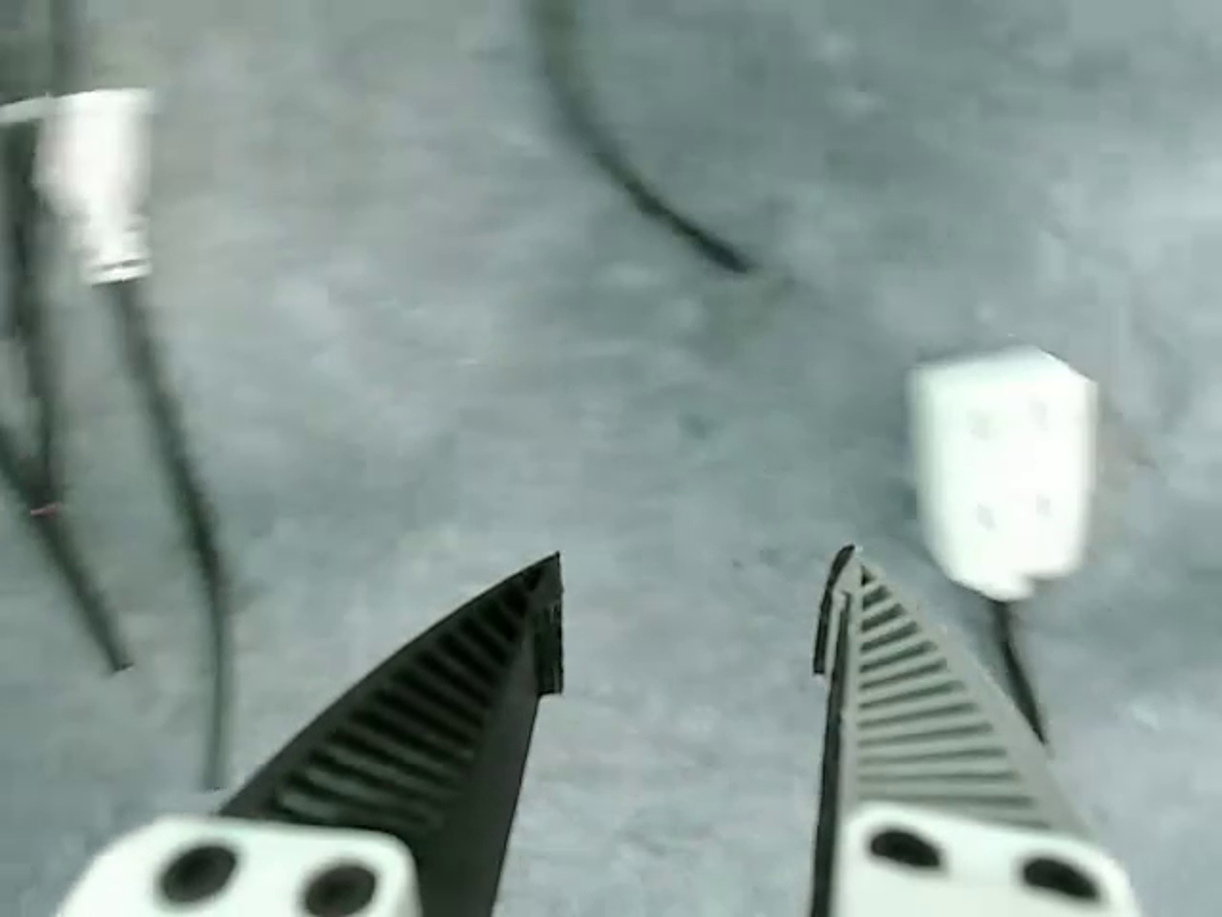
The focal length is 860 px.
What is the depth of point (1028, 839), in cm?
7.4
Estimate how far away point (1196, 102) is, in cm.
17.0
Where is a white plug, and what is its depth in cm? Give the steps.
Location: (999, 409)
Edges: (916, 482), (1093, 468)
Span in the image = √((1093 - 916)² + (482 - 468)²) = 178 px
Physical span ≈ 3.9 cm
Distance = focal length × physical span / span in the image = 860 × 3.9 / 178 = 18.8 cm
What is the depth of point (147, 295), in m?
0.198
